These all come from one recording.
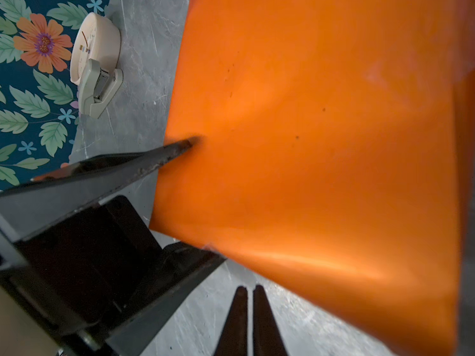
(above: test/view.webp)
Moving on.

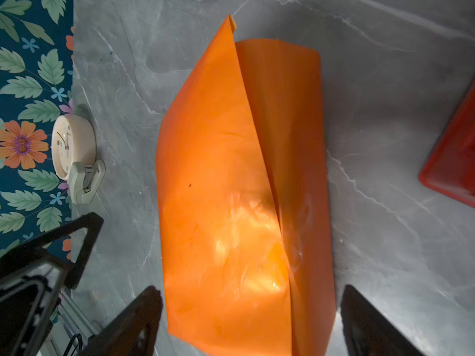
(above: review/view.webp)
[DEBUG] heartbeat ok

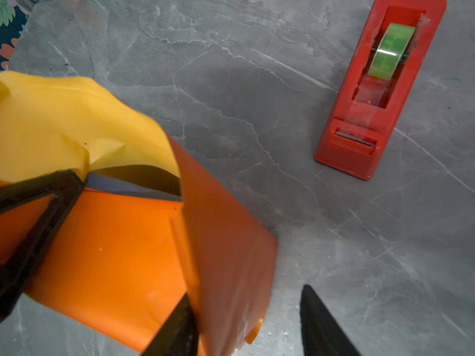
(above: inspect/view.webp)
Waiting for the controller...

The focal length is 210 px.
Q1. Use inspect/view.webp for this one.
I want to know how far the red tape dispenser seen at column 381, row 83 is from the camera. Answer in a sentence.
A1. The estimated depth of the red tape dispenser seen at column 381, row 83 from the camera is 0.188 m.

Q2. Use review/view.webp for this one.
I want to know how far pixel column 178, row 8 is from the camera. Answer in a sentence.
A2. Pixel column 178, row 8 appears at a camera distance of 0.292 m.

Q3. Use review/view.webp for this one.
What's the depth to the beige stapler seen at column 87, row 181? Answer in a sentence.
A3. Looking through the camera, the beige stapler seen at column 87, row 181 is about 0.434 m away.

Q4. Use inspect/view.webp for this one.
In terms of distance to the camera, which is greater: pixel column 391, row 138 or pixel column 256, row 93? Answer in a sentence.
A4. Of pixel column 391, row 138 and pixel column 256, row 93, the camera is farther from pixel column 256, row 93.

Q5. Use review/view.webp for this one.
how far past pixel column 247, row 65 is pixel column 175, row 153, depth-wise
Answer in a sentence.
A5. Taking pixel column 247, row 65 as the reference, pixel column 175, row 153 is farther away by 0.045 m.

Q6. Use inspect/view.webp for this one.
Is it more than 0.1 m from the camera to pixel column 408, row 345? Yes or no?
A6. yes

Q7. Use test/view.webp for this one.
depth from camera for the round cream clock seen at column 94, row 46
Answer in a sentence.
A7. From the lens, the round cream clock seen at column 94, row 46 is about 0.371 m away.

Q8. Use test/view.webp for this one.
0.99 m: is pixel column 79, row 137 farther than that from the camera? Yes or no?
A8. no

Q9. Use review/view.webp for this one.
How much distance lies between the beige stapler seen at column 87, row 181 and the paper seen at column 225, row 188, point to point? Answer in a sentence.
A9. Taking depth into account, the beige stapler seen at column 87, row 181 and the paper seen at column 225, row 188 are 0.415 m apart.

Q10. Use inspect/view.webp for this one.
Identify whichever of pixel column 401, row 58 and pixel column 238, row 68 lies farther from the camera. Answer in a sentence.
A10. Out of pixel column 401, row 58 and pixel column 238, row 68, the one further from the camera is pixel column 238, row 68.

